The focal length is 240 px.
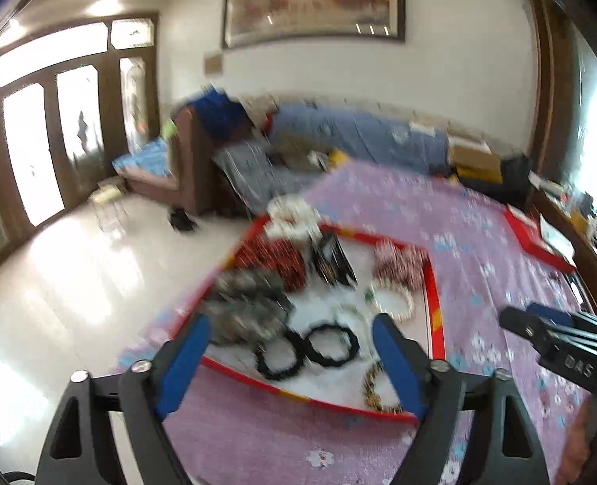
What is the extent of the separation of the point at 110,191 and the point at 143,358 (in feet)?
7.638

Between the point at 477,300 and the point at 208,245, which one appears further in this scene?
the point at 208,245

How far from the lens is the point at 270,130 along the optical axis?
195.6 cm

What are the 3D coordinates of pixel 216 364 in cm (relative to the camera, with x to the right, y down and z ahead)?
(-7.1, 10.6, 18.3)

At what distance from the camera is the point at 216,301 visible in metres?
0.215

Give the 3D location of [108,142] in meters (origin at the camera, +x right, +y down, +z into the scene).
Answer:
(-2.488, -1.359, 2.269)

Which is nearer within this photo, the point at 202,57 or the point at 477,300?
the point at 477,300

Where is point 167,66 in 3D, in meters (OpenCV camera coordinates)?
(-1.865, -2.573, 2.423)

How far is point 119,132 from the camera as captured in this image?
2358 mm

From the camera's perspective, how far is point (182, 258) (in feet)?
5.018

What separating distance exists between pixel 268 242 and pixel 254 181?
52.76 inches

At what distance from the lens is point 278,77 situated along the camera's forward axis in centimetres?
194.9

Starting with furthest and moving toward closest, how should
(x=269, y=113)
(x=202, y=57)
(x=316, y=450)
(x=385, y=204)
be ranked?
(x=202, y=57) → (x=269, y=113) → (x=385, y=204) → (x=316, y=450)

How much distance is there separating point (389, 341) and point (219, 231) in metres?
1.819

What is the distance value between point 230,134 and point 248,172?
402mm

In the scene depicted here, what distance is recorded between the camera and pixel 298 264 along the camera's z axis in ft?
0.958

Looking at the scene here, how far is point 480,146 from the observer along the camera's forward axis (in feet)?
4.087

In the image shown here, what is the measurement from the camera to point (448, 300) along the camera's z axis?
29.8 centimetres

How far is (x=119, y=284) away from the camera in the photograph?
128.7 centimetres

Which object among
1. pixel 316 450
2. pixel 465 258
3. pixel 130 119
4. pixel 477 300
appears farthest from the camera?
pixel 130 119

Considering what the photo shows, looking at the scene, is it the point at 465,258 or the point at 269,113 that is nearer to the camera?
the point at 465,258

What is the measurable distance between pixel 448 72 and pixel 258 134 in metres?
1.732

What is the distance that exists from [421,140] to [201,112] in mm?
1562
